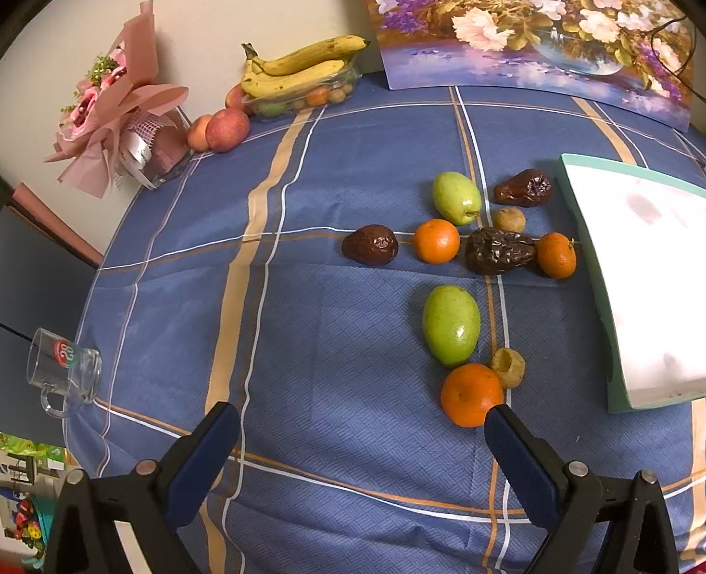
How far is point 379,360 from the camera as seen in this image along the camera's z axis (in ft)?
0.657

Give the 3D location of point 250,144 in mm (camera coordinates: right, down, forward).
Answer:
(-157, -223, 401)

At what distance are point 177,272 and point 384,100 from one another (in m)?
0.355

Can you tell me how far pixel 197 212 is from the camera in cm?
35.6

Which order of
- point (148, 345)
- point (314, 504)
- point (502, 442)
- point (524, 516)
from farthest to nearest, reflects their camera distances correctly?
point (148, 345)
point (314, 504)
point (524, 516)
point (502, 442)

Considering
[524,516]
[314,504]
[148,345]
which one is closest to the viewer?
[524,516]

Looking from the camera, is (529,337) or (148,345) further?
(148,345)

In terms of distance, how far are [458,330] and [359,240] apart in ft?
0.327

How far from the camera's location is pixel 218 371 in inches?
9.20

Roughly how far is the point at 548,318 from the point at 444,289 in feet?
0.278

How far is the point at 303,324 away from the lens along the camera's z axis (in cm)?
23.0

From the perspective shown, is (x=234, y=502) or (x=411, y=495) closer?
(x=411, y=495)

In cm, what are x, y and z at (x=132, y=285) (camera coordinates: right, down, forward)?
(-31.9, -1.1, 34.0)

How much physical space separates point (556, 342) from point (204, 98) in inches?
27.27

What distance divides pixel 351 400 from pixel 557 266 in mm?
176

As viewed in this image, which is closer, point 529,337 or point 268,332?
point 529,337

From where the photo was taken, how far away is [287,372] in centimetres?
21.5

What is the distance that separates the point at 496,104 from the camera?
11.87 inches

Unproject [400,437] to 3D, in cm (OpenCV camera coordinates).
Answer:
(3.1, 9.7, 17.1)

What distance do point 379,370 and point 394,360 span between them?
0.012 m

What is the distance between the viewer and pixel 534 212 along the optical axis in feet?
0.723

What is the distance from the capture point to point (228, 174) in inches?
14.81

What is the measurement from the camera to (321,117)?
377 mm
